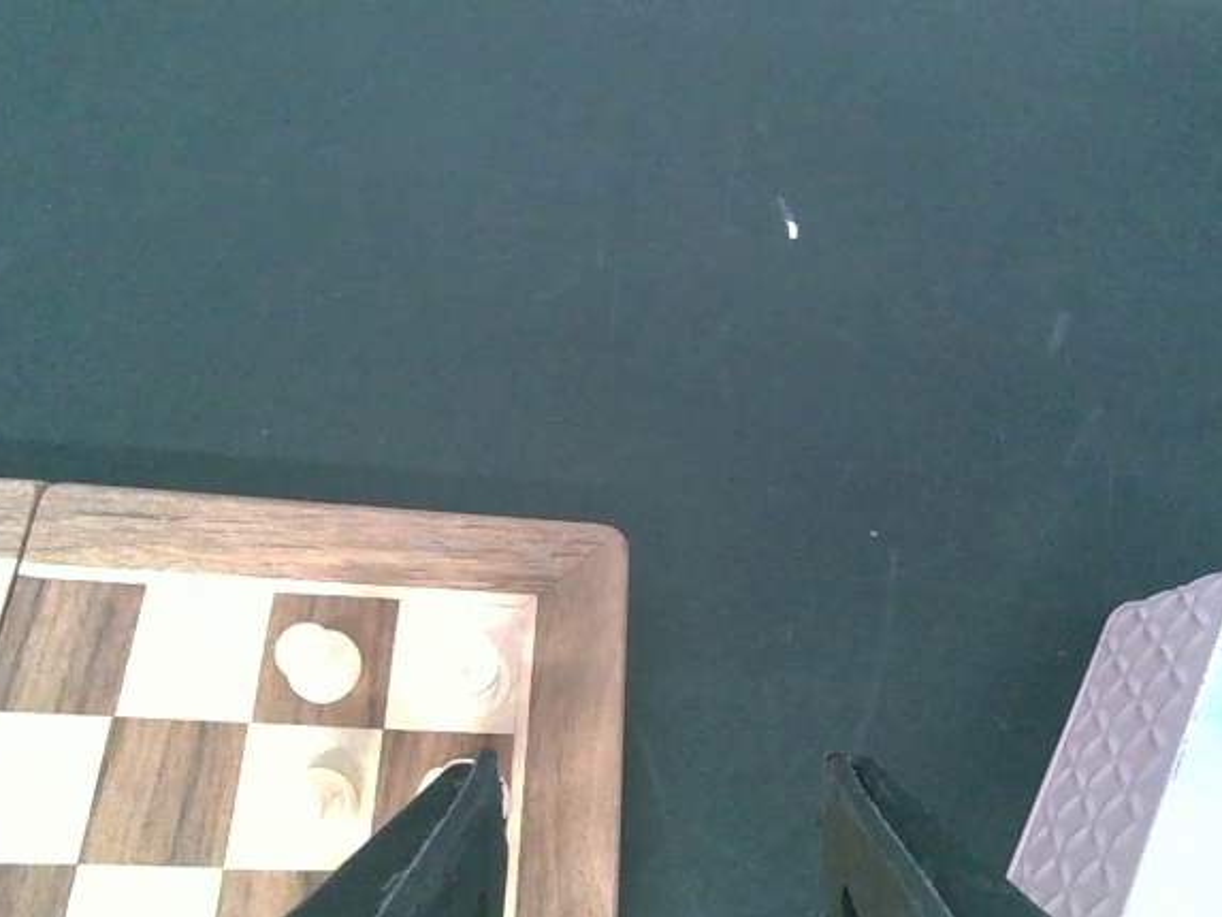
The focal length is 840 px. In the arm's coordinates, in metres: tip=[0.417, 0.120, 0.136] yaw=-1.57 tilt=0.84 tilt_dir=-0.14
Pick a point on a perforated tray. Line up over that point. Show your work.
Perforated tray: at (1124, 837)
Where the gripper would land: (593, 826)
Gap right in the picture ~ 0.119 m
Gap up in the picture ~ -0.003 m
Picture right, in the arm's axes = (cos(yaw), sin(yaw)) = (cos(-1.57), sin(-1.57)) = (0.001, -1.000)
Picture up, in the arm's axes = (-sin(yaw), cos(yaw)) = (1.000, 0.001)
Move = gap right * picture right + gap up * picture up = 0.119 * (0.001, -1.000) + (-0.003) * (1.000, 0.001) = (-0.003, -0.119) m
New position = tip + move = (0.417, 0.120) + (-0.003, -0.119) = (0.414, 0.001) m
Distance to move = sqrt((-0.003)**2 + (-0.119)**2) = 0.119 m
Lined up before moving (within 0.02 m)? 0.119 >= 0.02, so no
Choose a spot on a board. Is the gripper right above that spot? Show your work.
Board: at (152, 819)
Where the gripper would land: (593, 826)
Gap right in the picture ~ -0.095 m
Gap up in the picture ~ -0.001 m
Picture right, in the arm's axes = (cos(yaw), sin(yaw)) = (cos(-1.57), sin(-1.57)) = (0.001, -1.000)
Picture up, in the arm's axes = (-sin(yaw), cos(yaw)) = (1.000, 0.001)
Move = gap right * picture right + gap up * picture up = -0.095 * (0.001, -1.000) + (-0.001) * (1.000, 0.001) = (-0.001, 0.095) m
New position = tip + move = (0.417, 0.120) + (-0.001, 0.095) = (0.416, 0.215) m
Distance to move = sqrt((-0.001)**2 + 0.095**2) = 0.095 m
Lined up (within 0.02 m)? 0.095 >= 0.02, so no
